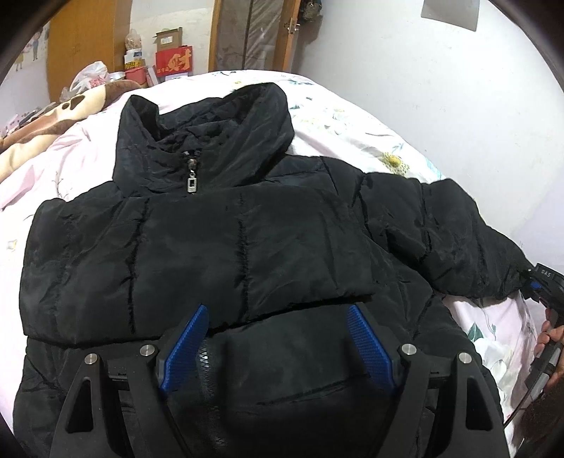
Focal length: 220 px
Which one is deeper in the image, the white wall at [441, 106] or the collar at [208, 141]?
The white wall
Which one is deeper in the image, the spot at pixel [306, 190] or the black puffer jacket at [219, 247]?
The spot at pixel [306, 190]
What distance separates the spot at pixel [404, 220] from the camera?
~19.7 centimetres
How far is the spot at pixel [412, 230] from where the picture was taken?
~18.8 centimetres
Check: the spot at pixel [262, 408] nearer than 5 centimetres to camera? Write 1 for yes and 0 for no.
0
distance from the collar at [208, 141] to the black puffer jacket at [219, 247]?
~17.5 centimetres
